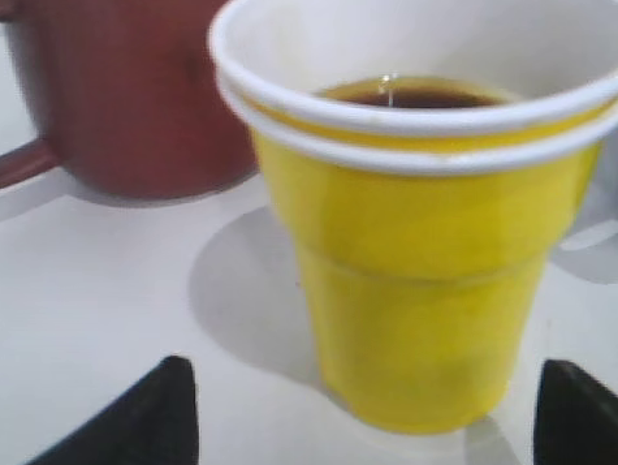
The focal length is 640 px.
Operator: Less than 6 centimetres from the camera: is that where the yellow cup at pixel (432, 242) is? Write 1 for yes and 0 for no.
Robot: 0
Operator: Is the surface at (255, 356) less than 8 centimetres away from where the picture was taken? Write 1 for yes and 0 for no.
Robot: 0
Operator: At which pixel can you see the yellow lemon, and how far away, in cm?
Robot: I can't tell, because I don't see any yellow lemon.
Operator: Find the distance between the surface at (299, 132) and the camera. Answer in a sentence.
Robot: Seen from the camera, the surface at (299, 132) lies at a depth of 8.9 centimetres.
